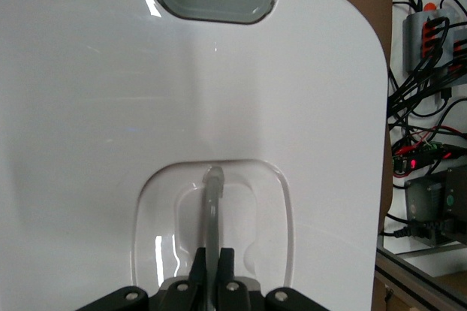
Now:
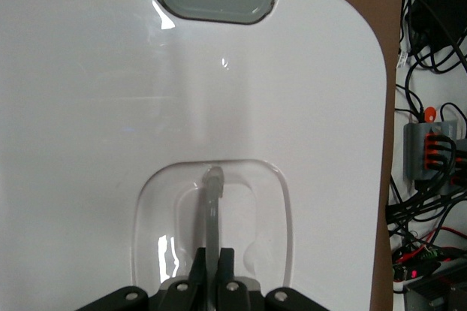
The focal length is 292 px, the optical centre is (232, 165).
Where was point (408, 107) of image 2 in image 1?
[406, 0]
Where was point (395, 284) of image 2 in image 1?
[395, 179]
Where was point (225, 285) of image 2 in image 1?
on the gripper
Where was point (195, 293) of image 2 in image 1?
on the gripper
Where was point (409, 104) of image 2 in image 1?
out of view
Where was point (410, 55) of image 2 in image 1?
out of view
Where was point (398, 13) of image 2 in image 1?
out of view
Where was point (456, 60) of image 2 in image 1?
out of view
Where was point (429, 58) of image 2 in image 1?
out of view
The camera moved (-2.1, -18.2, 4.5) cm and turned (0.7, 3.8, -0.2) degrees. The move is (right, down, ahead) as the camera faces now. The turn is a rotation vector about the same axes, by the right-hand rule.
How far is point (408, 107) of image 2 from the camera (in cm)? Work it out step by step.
In image 1: (406, 0)
Lens distortion: small
With the camera's turn undone = (406, 0) rotated by (-0.7, -3.8, 0.2) degrees = (380, 11)
Shift in y = 11 - 107 = -96 px
Pixels from centre = 11 - 165 = -154 px
Depth = (focal length · move down - pixels from centre · move ahead) / shift = (292 · (-18.2) - (-154) · 4.5) / (-96) = (-5314.4 - (-693)) / (-96) = -4621.4 / (-96) = 48.1 cm
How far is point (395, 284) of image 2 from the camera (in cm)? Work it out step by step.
In image 1: (395, 179)
Lens distortion: small
With the camera's turn undone = (395, 179) rotated by (-0.7, -3.8, 0.2) degrees = (371, 183)
Shift in y = 183 - 284 = -101 px
Pixels from centre = 183 - 165 = 18 px
Depth = (focal length · move down - pixels from centre · move ahead) / shift = (292 · (-18.2) - 18 · 4.5) / (-101) = (-5314.4 - 81) / (-101) = -5395.4 / (-101) = 53.4 cm
